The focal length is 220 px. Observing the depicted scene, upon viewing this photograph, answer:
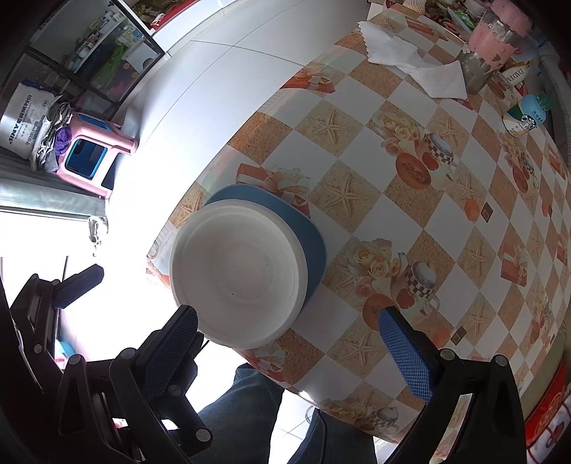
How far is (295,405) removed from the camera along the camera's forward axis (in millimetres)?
762

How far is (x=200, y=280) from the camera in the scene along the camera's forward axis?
20.9cm

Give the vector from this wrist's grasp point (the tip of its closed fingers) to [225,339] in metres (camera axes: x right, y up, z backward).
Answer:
(-0.059, -0.052, -0.054)

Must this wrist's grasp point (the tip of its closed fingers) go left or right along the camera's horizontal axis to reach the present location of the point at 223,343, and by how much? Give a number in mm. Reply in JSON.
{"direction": "left", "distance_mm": 61}

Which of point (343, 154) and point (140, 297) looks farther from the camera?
point (140, 297)

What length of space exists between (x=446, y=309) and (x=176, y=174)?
94.2cm

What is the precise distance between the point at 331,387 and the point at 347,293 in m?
0.126

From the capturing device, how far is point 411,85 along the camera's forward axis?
0.739ft

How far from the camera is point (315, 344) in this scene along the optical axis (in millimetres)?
235

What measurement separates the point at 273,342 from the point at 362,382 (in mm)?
127

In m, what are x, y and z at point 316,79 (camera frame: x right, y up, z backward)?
(0.039, 0.229, -0.242)

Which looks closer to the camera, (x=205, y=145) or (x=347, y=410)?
(x=347, y=410)

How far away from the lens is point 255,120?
0.824ft

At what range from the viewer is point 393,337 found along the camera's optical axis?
0.082 metres

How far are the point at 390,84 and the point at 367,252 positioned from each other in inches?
9.73

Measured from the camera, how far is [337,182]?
0.239m

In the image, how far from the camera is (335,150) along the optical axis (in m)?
0.240

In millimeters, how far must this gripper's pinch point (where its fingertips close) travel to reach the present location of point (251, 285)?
107

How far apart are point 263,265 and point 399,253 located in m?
0.154

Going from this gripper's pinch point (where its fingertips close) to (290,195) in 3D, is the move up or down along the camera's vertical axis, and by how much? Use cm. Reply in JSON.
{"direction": "up", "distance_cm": 9.1}

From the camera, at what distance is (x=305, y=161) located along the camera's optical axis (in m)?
0.244

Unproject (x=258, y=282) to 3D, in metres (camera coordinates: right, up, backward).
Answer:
(-0.032, -0.041, -0.227)

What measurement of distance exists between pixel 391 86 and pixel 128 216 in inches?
41.40

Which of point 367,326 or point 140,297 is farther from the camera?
point 140,297

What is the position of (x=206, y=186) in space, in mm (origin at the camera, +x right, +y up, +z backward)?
(-103, 71, -254)
